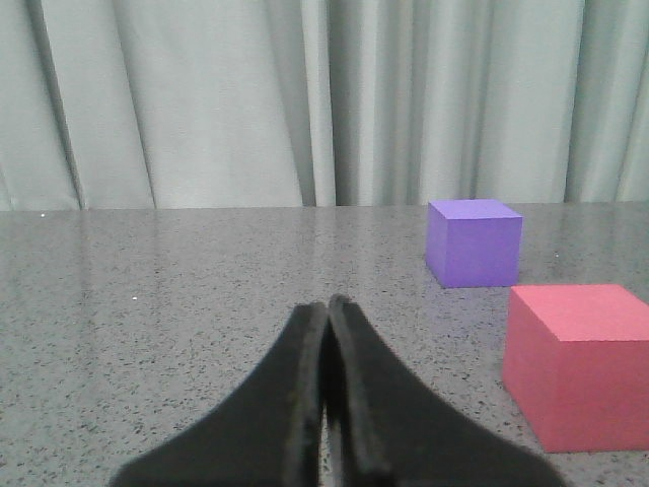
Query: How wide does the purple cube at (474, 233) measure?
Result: I'd say 7.9 cm.
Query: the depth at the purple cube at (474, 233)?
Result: About 39.8 cm.
